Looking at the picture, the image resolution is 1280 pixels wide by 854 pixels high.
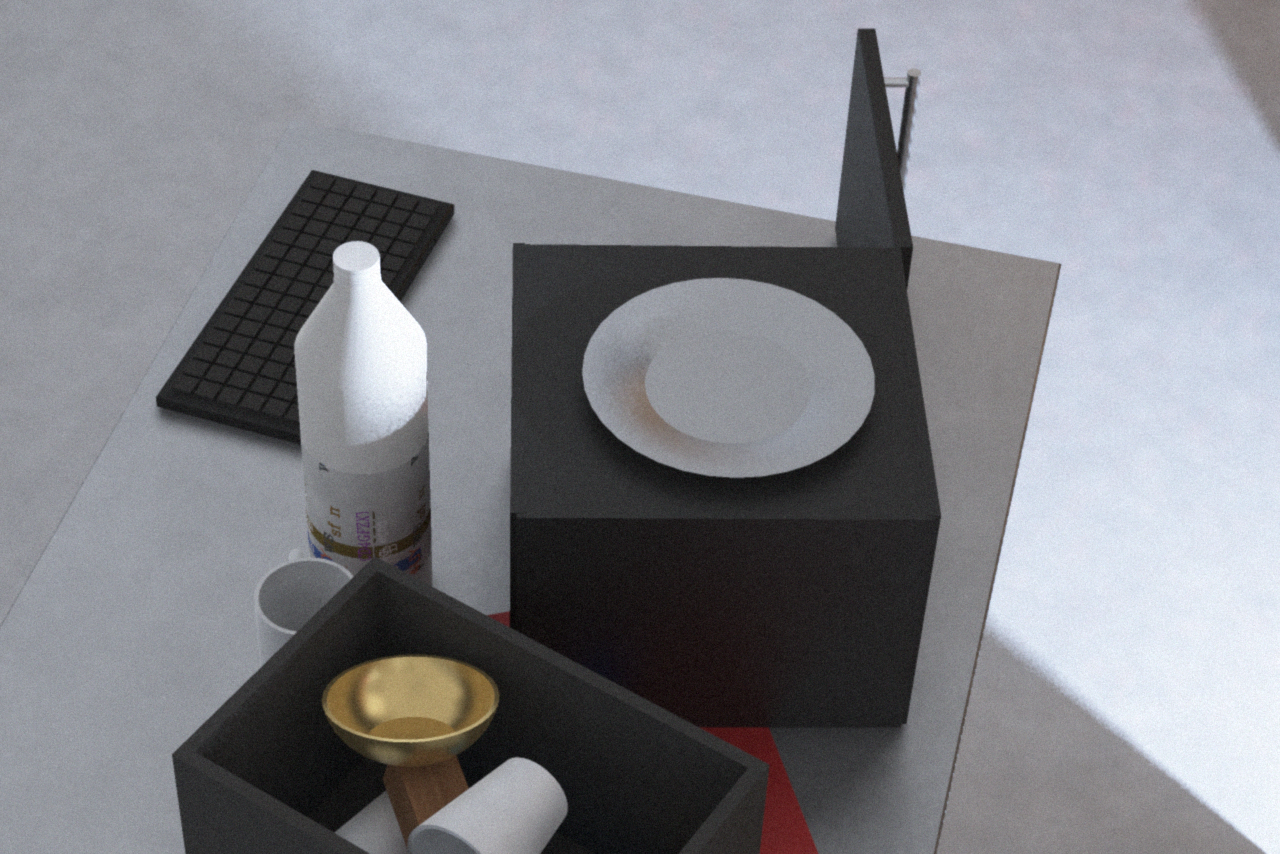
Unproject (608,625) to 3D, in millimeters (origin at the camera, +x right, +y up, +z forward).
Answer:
(-21, -132, 1764)

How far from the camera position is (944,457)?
2.046m

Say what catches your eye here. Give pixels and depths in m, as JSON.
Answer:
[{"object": "bottle", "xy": [365, 422], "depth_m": 1.759}, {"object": "keyboard", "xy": [284, 293], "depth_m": 2.134}]

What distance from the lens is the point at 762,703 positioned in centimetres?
182.5

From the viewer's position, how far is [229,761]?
1.639 metres

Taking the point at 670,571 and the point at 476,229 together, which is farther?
the point at 476,229

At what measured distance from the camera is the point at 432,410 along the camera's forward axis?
2063mm

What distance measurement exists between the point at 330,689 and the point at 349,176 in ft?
2.364

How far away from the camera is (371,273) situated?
67.38 inches

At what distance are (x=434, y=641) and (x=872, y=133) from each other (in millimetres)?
559

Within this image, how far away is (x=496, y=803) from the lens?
1572 mm

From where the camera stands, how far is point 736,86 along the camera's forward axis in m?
3.616

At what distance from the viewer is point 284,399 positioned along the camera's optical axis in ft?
6.700

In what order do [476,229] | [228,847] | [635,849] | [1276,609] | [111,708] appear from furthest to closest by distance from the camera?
[1276,609]
[476,229]
[111,708]
[635,849]
[228,847]

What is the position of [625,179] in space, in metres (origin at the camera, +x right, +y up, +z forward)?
(-0.019, 0.324, 3.462)

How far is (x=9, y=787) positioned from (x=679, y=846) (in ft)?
1.510

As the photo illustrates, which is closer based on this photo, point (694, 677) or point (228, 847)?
point (228, 847)

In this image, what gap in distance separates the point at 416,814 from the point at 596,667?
0.215 m
